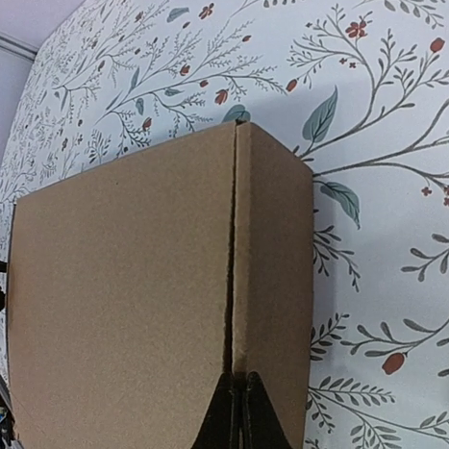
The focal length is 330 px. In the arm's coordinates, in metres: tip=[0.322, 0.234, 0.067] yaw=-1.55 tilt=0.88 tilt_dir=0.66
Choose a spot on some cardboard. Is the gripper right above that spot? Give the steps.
Cardboard: at (161, 270)
Going straight down, the gripper lands at: (285, 367)
Error right in the image ≈ -0.035 m
Error up in the image ≈ 0.039 m
Image right, in the arm's axes = (cos(yaw), sin(yaw)) = (cos(-1.55), sin(-1.55)) = (0.021, -1.000)
Image up, in the arm's axes = (-sin(yaw), cos(yaw)) = (1.000, 0.021)
Move = error right × image right + error up × image up = -0.035 × (0.021, -1.000) + 0.039 × (1.000, 0.021) = (0.038, 0.036) m
Goal = tip + move = (0.322, 0.234) + (0.038, 0.036) = (0.360, 0.270) m
Length of the move = √(0.038² + 0.036²) = 0.052 m
Lined up (within 0.02 m)? 0.052 ≥ 0.02, so no
